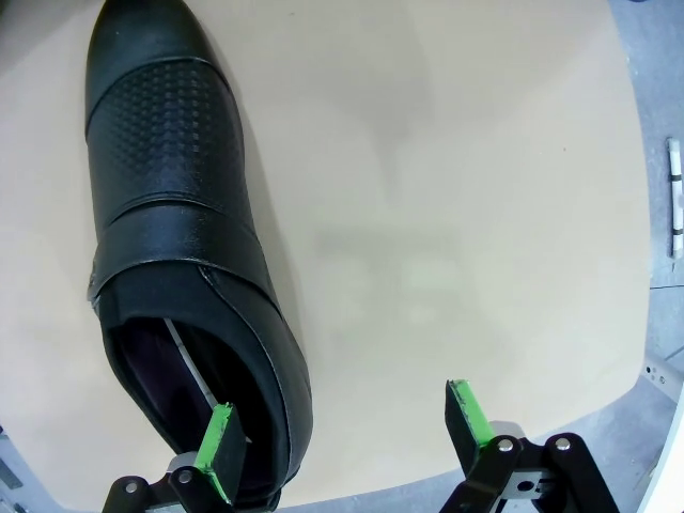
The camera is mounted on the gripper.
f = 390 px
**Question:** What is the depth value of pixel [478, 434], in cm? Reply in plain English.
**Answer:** The photo places pixel [478, 434] at a depth of 9.6 cm.

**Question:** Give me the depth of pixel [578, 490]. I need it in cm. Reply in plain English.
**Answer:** Pixel [578, 490] has a depth from the camera of 6.8 cm.

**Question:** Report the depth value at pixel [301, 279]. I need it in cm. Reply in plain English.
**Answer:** Pixel [301, 279] appears at a camera distance of 21.9 cm.

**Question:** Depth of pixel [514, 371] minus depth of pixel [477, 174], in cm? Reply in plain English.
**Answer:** The additional distance from the camera to pixel [514, 371], beyond pixel [477, 174], is 3.3 cm.

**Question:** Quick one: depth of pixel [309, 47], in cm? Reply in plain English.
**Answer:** From the lens, pixel [309, 47] is about 17.8 cm away.

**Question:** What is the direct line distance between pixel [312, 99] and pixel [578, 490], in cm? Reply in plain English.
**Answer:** The Euclidean distance from pixel [312, 99] to pixel [578, 490] measures 19.5 cm.

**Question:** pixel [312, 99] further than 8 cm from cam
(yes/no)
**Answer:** yes

